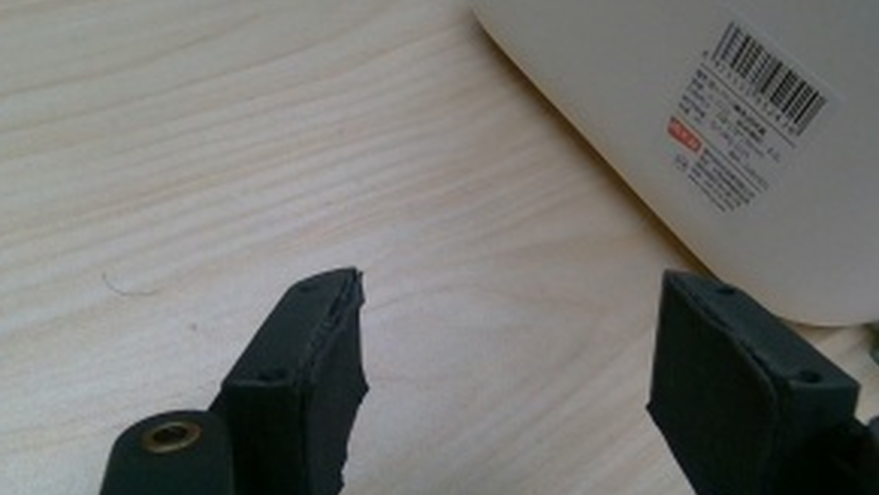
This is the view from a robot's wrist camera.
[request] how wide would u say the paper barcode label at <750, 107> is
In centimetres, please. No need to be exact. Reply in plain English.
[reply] The real-world width of the paper barcode label at <750, 107> is close to 3 cm.
